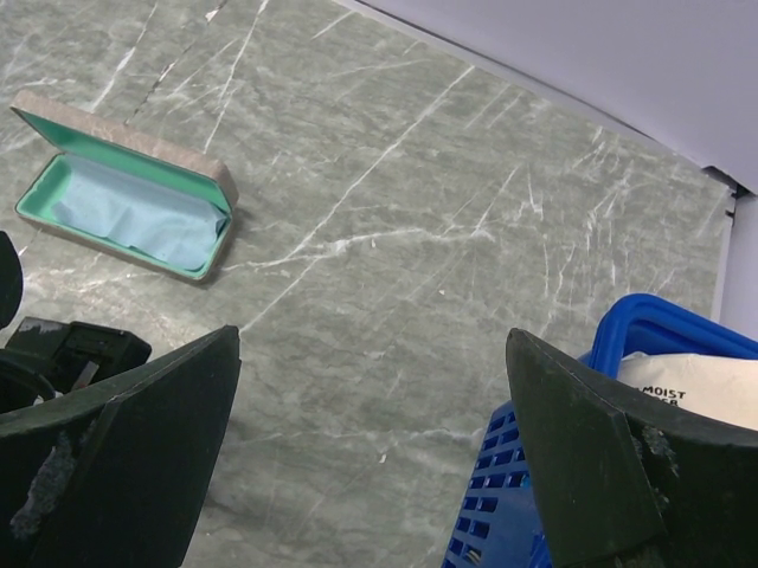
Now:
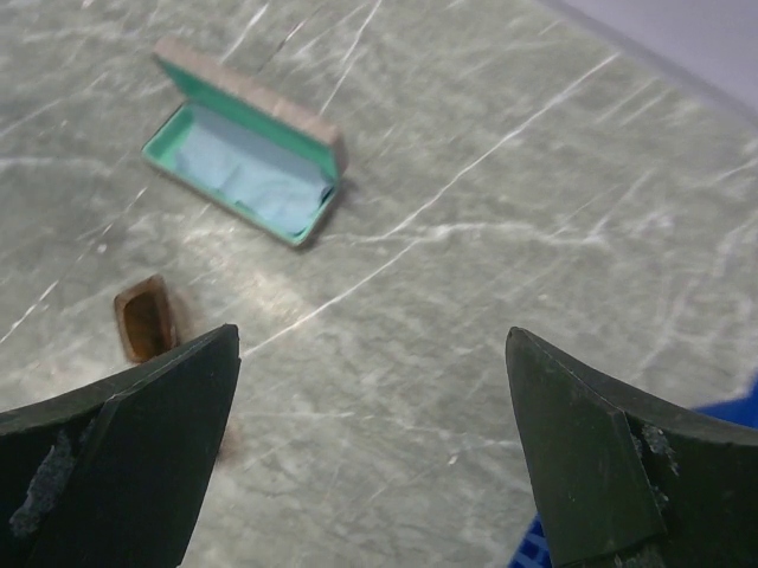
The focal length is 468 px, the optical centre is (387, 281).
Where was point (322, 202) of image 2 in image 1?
[218, 235]
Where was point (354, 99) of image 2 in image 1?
[237, 132]
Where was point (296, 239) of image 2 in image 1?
[197, 274]
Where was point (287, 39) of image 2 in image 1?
[159, 80]
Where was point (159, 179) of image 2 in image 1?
[40, 235]
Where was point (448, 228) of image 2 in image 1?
[345, 242]
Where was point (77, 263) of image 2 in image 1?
out of view
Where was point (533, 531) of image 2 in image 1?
[466, 508]
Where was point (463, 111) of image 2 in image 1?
[344, 132]
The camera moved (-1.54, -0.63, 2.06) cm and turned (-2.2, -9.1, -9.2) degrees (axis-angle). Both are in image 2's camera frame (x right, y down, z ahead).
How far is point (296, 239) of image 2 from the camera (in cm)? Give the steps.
Match in image 1: (197, 274)
Lens distortion: small
With the camera's turn undone = (197, 274) rotated by (2.2, 9.1, 9.2) degrees = (283, 234)
Shift in x = 283 - 296 = -13 px
Pixels from centre = 283 - 387 = -104 px
Depth = (focal length × move right - pixels from centre × move ahead) / shift = (468 × (-1.54) - (-104) × 2.06) / (-13) = (-720.72 - (-214.24)) / (-13) = -506.48 / (-13) = 39.0 cm
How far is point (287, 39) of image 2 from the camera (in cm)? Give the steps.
Match in image 1: (159, 80)
Lens distortion: small
With the camera's turn undone = (159, 80) rotated by (2.2, 9.1, 9.2) degrees = (276, 43)
Shift in x = 276 - 287 = -11 px
Pixels from centre = 276 - 387 = -111 px
Depth = (focal length × move right - pixels from centre × move ahead) / shift = (468 × (-1.54) - (-111) × 2.06) / (-11) = (-720.72 - (-228.66)) / (-11) = -492.06 / (-11) = 44.7 cm
